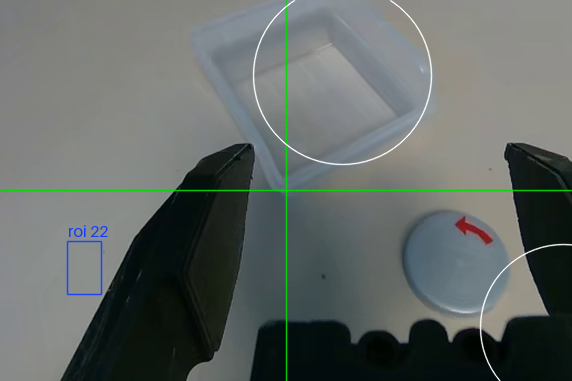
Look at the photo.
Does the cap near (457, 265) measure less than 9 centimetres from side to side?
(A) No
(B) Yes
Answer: (B) Yes
